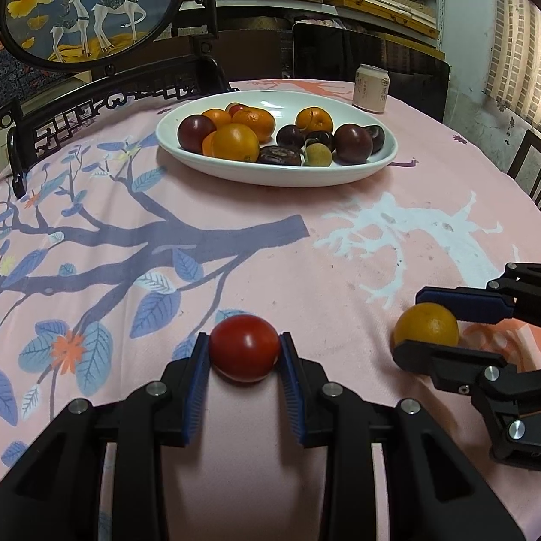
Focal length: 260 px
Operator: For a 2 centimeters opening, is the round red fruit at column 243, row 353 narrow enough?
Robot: No.
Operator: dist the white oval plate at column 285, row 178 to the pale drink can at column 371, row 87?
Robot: Approx. 37 centimeters.
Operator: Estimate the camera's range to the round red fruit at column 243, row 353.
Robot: Approx. 10 centimeters.
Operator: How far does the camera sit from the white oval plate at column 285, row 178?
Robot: Approx. 17 centimeters.
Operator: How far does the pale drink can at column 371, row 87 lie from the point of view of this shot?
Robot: Approx. 34 centimeters.
